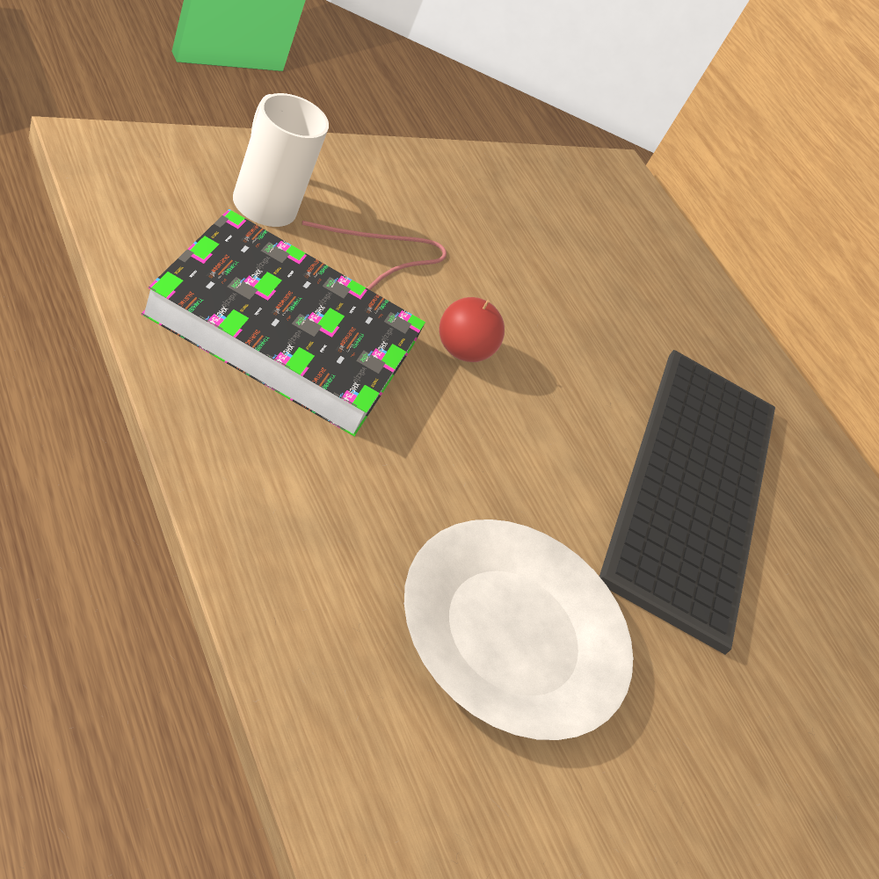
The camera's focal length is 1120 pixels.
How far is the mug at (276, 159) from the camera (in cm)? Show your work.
Actual size ≈ 6.5 cm
Endpoints: (247, 148), (311, 172)
Size in the image = √((311 − 247)² + (172 − 148)²) = 68 px
Depth = focal length × actual size / size in the image = 1120 × 6.5 / 68 = 107.1 cm
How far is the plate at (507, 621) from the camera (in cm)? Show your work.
Actual size ≈ 20.0 cm
Endpoints: (419, 552), (618, 707)
Size in the image = √((618 − 419)² + (707 − 552)²) = 252 px
Depth = focal length × actual size / size in the image = 1120 × 20.0 / 252 = 88.9 cm
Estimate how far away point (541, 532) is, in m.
0.973
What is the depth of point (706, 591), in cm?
100.5
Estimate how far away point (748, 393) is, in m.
1.231
